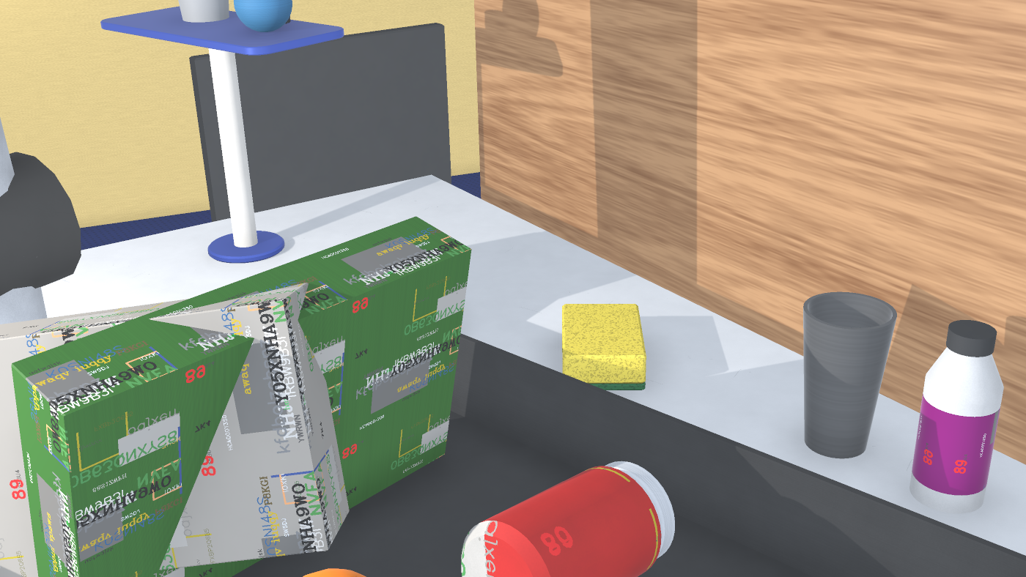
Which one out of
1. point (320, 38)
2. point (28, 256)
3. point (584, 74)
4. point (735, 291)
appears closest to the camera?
point (28, 256)

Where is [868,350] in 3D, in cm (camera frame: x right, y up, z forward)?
(25.2, -4.4, 78.8)

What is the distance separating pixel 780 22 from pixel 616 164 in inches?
12.07

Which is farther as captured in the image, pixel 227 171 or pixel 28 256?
pixel 227 171

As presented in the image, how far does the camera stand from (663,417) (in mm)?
748

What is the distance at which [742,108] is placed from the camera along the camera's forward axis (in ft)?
3.590

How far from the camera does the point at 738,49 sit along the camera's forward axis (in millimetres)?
1080

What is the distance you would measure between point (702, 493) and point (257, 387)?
30.6cm

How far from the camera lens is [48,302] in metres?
1.132

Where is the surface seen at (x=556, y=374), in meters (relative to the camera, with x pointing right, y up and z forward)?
(0.032, -0.063, 0.806)

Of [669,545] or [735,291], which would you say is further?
[735,291]

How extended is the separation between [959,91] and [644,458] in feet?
1.313

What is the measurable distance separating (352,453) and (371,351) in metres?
0.082

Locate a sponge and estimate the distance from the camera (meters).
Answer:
(604, 345), 0.941 meters

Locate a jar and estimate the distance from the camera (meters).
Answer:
[577, 529], 0.598 meters

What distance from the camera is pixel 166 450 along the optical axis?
0.619 meters

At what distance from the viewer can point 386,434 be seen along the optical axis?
30.49 inches

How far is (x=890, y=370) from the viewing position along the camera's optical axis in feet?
3.337

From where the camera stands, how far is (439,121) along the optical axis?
2622mm
